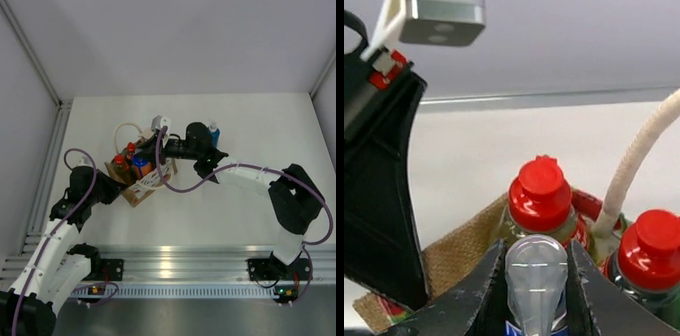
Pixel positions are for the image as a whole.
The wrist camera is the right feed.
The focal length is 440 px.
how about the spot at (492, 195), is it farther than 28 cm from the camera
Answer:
yep
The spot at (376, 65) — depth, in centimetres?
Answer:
20.5 cm
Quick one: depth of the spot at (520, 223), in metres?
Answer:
0.202 m
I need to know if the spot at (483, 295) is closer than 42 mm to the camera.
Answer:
nope
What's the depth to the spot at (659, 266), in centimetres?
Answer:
17.1 cm
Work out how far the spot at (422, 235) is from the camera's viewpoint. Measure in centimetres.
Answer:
42.5 cm
